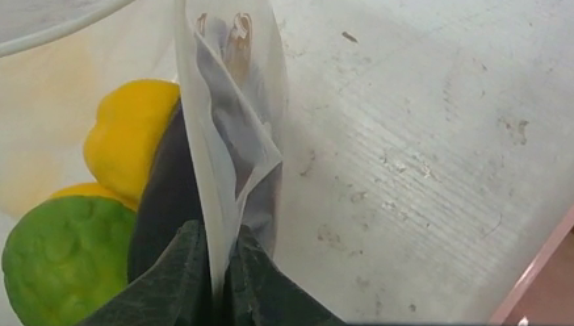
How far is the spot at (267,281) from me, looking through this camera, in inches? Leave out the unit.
3.9
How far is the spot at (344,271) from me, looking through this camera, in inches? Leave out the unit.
14.8
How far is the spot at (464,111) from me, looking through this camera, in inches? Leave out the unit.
15.0
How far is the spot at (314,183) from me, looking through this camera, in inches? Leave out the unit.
15.4
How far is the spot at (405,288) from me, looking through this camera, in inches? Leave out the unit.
14.4
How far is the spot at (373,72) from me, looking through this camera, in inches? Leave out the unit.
15.7
